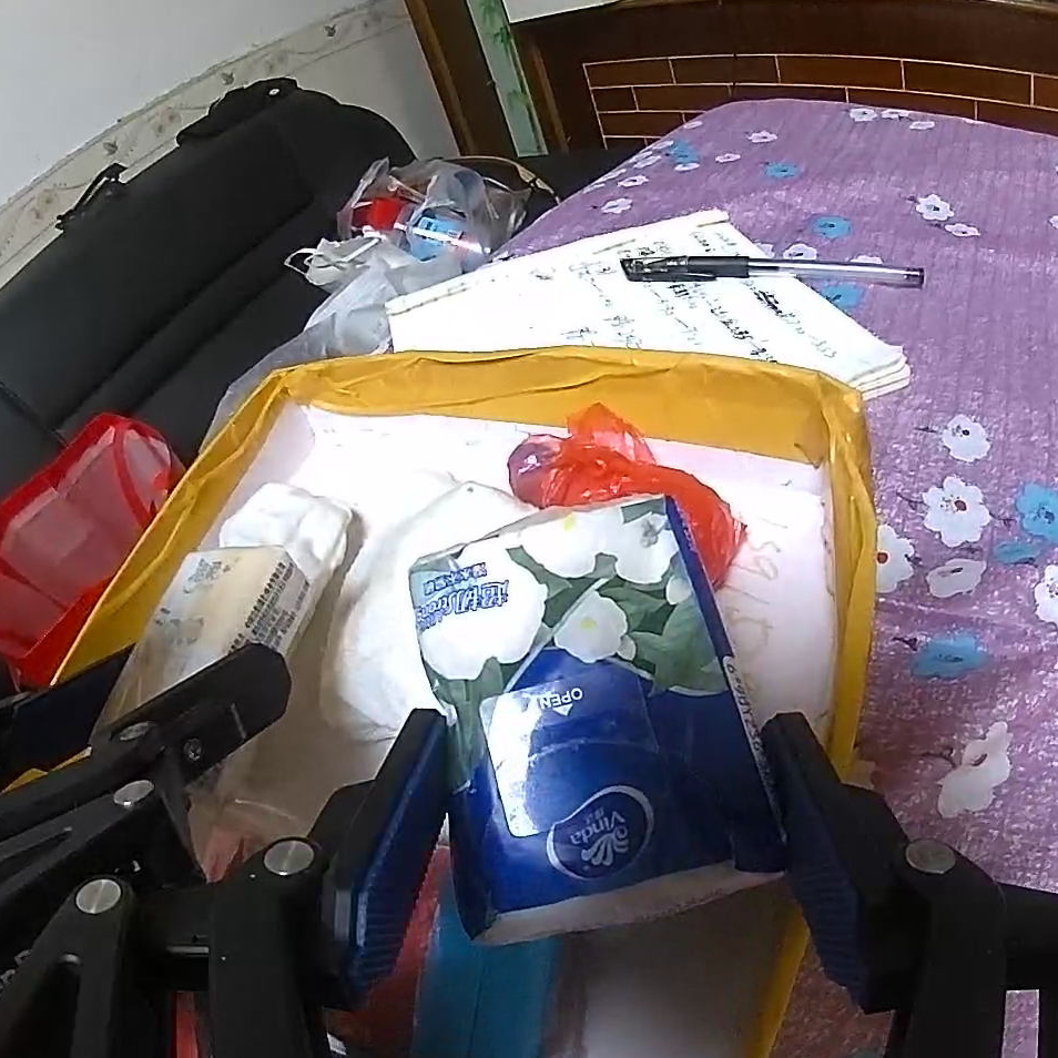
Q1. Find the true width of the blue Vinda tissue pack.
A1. 4.9 cm

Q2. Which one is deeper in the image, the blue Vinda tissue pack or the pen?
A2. The pen

